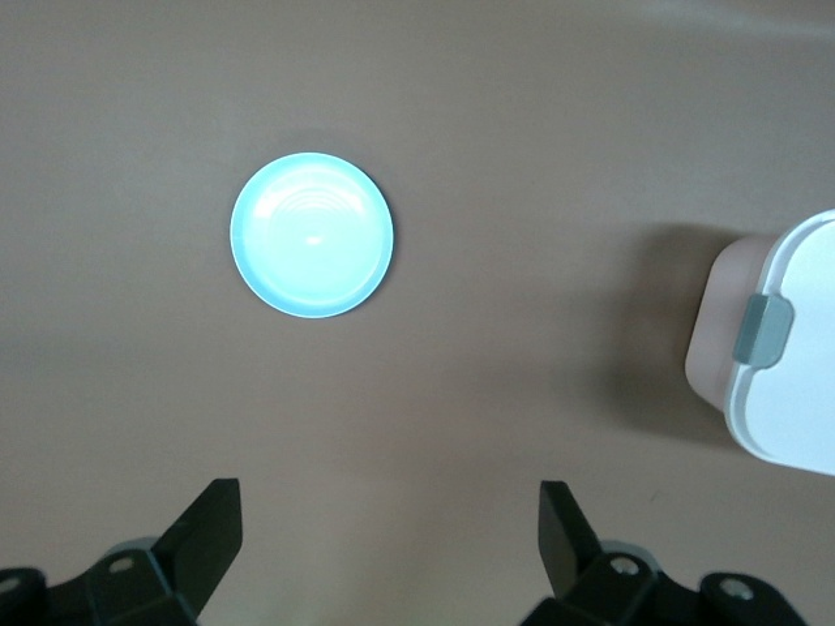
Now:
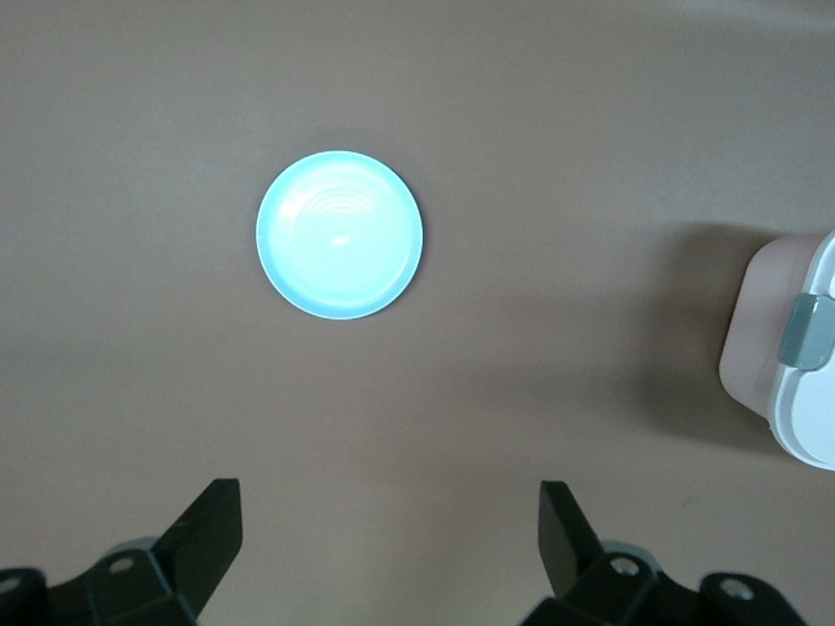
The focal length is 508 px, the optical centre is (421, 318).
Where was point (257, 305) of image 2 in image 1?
[233, 304]
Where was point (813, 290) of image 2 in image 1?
[766, 290]
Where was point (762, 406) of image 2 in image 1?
[720, 402]
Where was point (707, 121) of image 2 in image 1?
[673, 124]
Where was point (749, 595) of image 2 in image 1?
on the gripper
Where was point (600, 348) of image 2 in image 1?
[569, 346]
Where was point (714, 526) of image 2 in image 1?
[681, 519]
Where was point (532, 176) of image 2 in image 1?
[502, 177]
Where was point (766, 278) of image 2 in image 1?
[727, 277]
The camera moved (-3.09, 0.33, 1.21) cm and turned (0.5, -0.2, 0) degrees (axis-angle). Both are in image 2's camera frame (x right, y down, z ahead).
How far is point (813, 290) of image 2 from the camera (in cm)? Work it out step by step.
Match in image 1: (766, 290)
Lens distortion: small
Without the rotation = (766, 290) rotated by (-0.5, 0.2, 0) degrees = (768, 294)
Shift in x = 768 − 813 = -45 px
Pixels from centre = 768 − 421 = 347 px
Depth = (focal length × move right − pixels from centre × move ahead) ÷ shift = (508 × (-3.09) − 347 × 1.21) ÷ (-45) = (-1569.72 − 419.87) ÷ (-45) = -1989.59 ÷ (-45) = 44.2 cm
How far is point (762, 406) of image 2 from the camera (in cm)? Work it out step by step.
Match in image 1: (720, 402)
Lens distortion: small
Without the rotation = (720, 402) rotated by (-0.5, 0.2, 0) degrees = (723, 407)
Shift in x = 723 − 762 = -39 px
Pixels from centre = 723 − 421 = 302 px
Depth = (focal length × move right − pixels from centre × move ahead) ÷ shift = (508 × (-3.09) − 302 × 1.21) ÷ (-39) = (-1569.72 − 365.42) ÷ (-39) = -1935.14 ÷ (-39) = 49.6 cm
